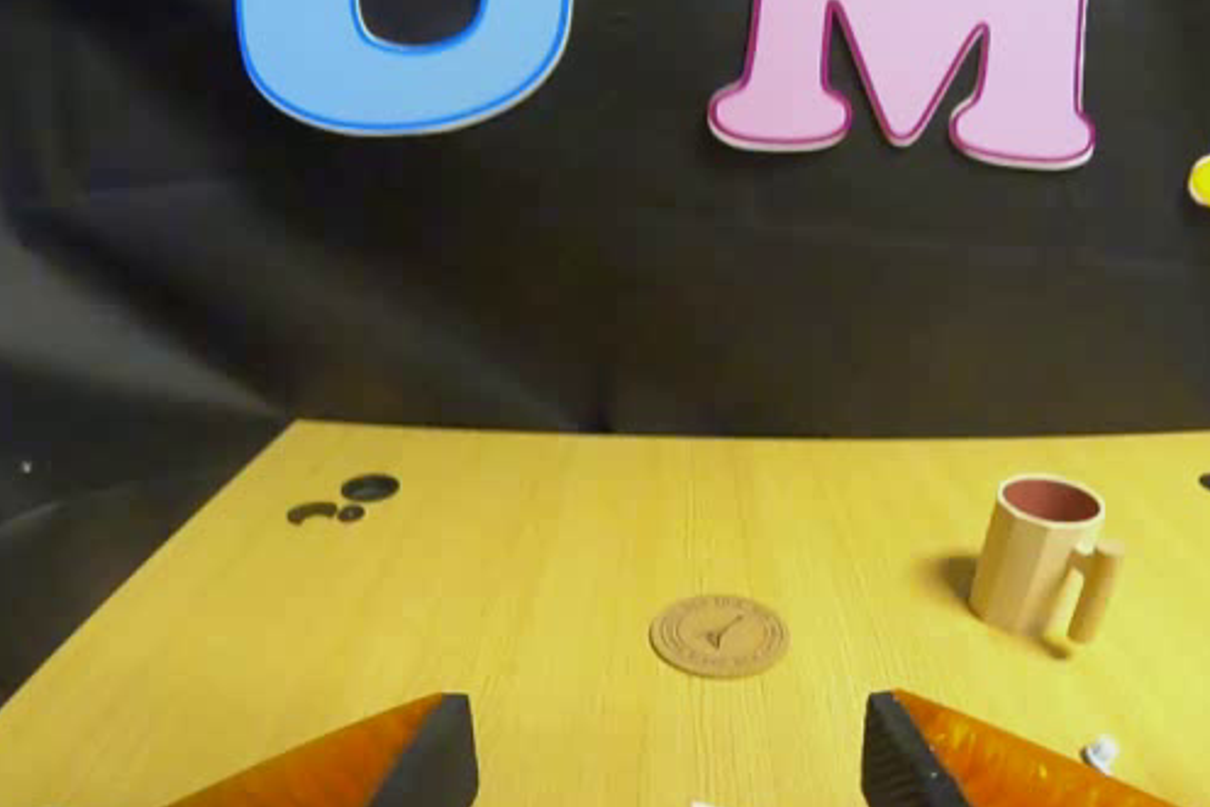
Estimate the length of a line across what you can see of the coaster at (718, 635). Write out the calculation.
Physical span ≈ 9.1 cm
Edge pixels: (647, 636), (789, 636)
Span in pixels = 789 - 647 = 142 px
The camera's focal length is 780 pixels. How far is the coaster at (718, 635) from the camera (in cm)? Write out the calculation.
Distance = focal length * physical span / span in pixels = 780 * 9.1 / 142 = 50.0 cm
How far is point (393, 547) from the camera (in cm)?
54.7
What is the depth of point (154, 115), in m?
0.56
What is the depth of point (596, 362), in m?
0.72
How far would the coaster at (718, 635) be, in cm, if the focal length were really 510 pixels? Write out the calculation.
Distance = focal length * physical span / span in pixels = 510 * 9.1 / 142 = 32.7 cm
